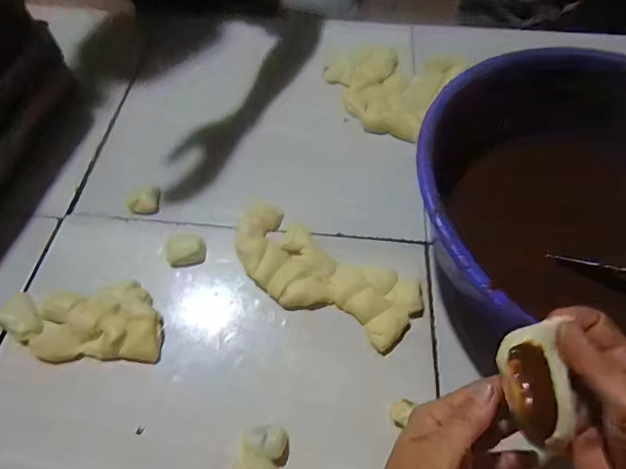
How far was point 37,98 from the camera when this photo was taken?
0.577m

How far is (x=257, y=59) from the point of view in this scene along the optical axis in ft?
2.263

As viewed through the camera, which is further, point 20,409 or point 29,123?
point 29,123

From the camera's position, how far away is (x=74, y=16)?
0.624m

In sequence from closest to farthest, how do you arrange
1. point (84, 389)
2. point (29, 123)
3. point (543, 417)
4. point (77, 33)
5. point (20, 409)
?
point (543, 417) < point (20, 409) < point (84, 389) < point (29, 123) < point (77, 33)

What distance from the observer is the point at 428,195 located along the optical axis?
1.229 ft

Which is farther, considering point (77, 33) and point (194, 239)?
point (77, 33)

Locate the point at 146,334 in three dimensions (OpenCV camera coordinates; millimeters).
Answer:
(-187, 112, 424)

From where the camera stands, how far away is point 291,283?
45.8cm

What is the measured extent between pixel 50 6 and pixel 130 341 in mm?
531

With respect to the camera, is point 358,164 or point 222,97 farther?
point 222,97

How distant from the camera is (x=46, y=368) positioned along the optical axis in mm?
456

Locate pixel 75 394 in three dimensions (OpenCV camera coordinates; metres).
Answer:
(-0.306, 0.207, 0.490)

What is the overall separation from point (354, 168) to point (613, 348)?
1.387ft

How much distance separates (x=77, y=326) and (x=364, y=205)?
0.418 metres

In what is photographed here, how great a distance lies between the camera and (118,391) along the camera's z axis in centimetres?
53.9

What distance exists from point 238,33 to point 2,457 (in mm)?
710

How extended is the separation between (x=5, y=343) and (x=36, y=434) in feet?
0.387

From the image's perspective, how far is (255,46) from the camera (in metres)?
0.695

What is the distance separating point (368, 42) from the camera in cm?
72.2

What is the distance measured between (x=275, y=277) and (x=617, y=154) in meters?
0.530

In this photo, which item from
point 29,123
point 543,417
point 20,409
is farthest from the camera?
point 29,123

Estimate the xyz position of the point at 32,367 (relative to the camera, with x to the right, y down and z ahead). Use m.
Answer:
(-0.327, 0.155, 0.442)
